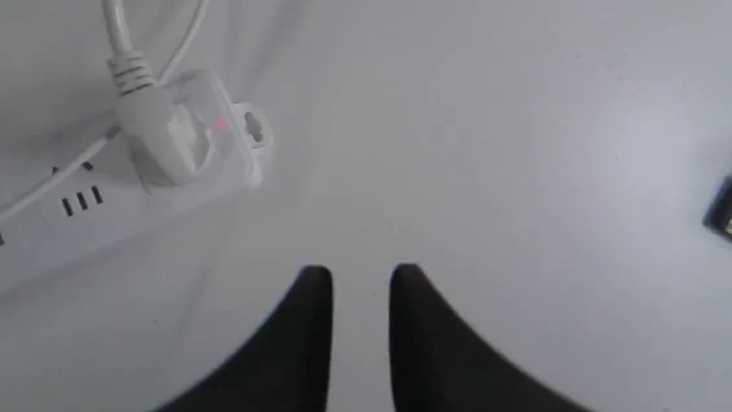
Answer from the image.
Camera distance of the surface at column 603, row 254? (Unit: cm)
about 29.0 cm
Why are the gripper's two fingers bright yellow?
They are not yellow; they appear black.
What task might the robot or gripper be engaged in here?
Possibly handling a plug or power strip.
Camera distance of the surface at column 305, row 234? (Unit: cm)
about 27.9 cm
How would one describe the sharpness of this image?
Rather soft and slightly blurry.
